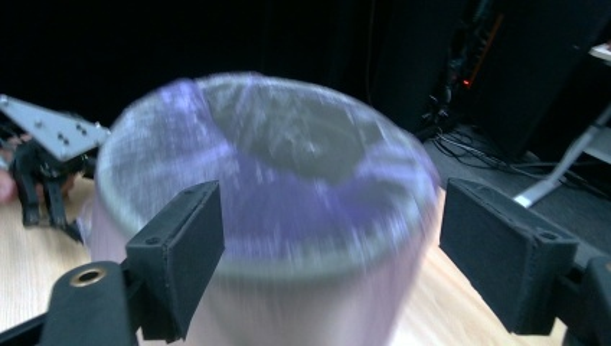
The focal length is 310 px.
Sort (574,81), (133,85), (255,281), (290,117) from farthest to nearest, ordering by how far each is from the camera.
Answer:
(574,81) > (133,85) > (290,117) > (255,281)

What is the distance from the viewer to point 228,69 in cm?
141.5

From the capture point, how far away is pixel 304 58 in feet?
5.189

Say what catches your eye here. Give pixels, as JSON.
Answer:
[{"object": "blurred bin", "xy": [275, 165]}]

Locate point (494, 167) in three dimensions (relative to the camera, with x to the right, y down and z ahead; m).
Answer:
(1.060, -0.028, 1.737)

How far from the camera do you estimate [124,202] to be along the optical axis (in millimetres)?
165

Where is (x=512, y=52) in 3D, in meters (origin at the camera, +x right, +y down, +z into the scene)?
(1.057, -0.614, 1.585)

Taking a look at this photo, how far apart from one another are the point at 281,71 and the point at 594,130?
1483 mm

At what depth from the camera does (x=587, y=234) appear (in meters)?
1.407

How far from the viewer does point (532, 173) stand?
1712mm

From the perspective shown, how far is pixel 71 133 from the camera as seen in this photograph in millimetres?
318

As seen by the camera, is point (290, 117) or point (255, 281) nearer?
point (255, 281)

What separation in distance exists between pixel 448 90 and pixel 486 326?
1.701 meters

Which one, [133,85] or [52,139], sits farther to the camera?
[133,85]

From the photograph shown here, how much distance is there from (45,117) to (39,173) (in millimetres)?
65

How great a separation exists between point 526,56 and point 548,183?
0.651 meters

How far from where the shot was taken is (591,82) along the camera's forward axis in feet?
4.637

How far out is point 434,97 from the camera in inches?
70.48
